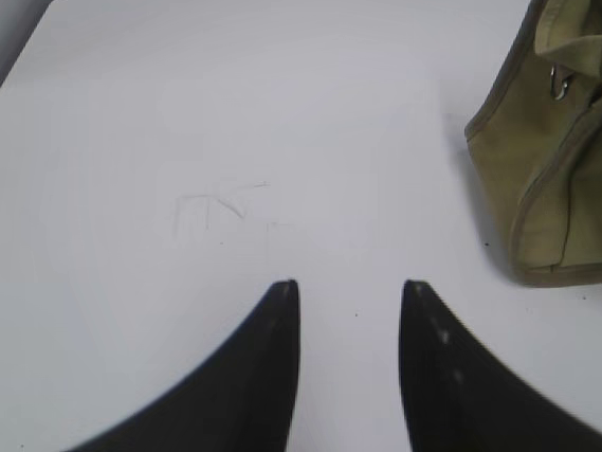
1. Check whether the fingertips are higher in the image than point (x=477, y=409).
Yes
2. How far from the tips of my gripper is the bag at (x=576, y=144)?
Approx. 12.3 centimetres
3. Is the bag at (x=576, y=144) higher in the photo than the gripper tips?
Yes
